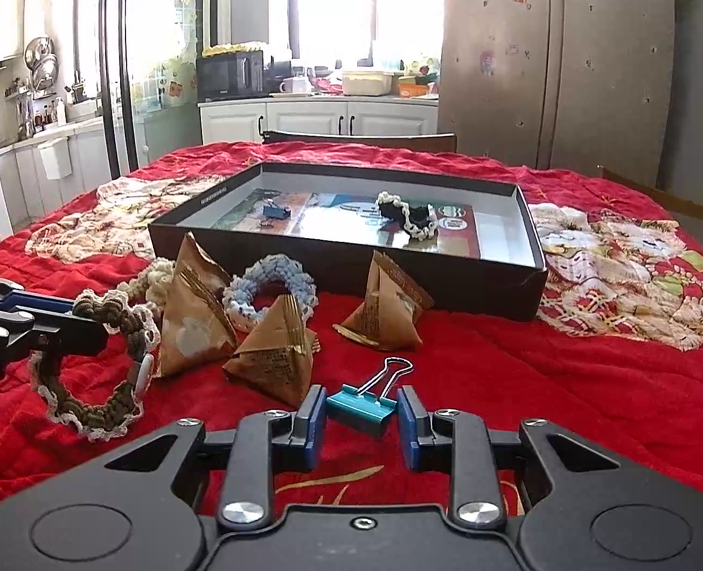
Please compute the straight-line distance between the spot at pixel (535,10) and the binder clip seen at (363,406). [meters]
1.541 meters

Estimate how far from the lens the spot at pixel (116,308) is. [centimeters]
17.9 centimeters

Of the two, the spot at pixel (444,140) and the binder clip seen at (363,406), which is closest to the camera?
the binder clip seen at (363,406)

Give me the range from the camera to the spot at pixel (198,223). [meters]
0.387 meters

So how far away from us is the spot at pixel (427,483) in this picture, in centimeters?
15.5 centimeters

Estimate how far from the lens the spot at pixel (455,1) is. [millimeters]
1156 millimeters

